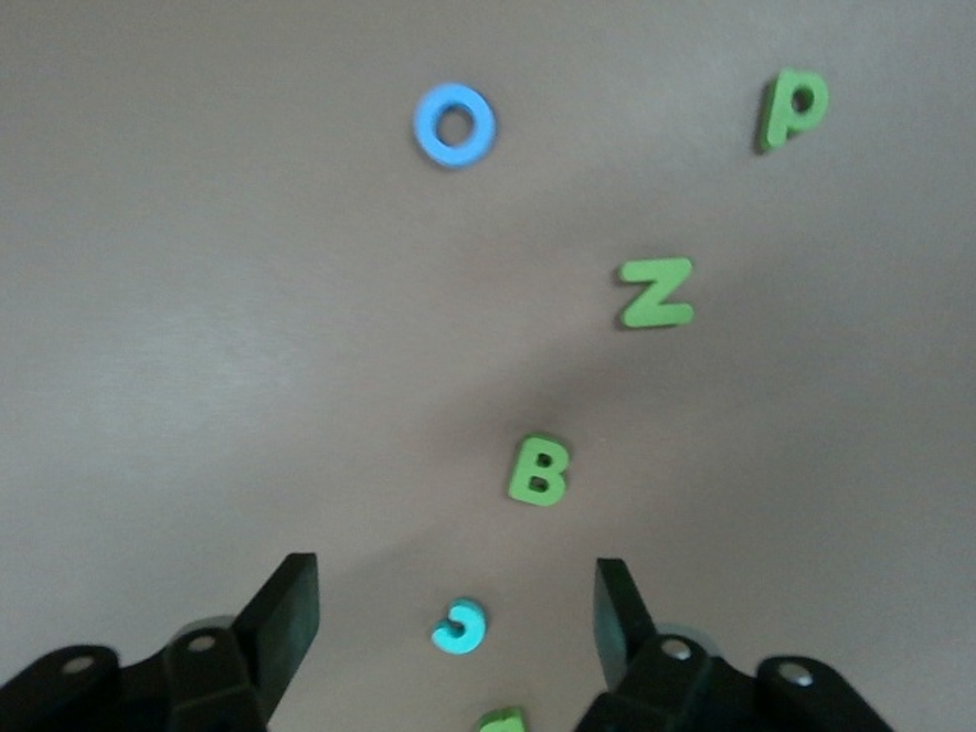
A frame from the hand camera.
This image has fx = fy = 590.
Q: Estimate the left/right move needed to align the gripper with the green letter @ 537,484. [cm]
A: right: 3.2
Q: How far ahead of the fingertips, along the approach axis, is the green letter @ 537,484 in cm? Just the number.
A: 12.4
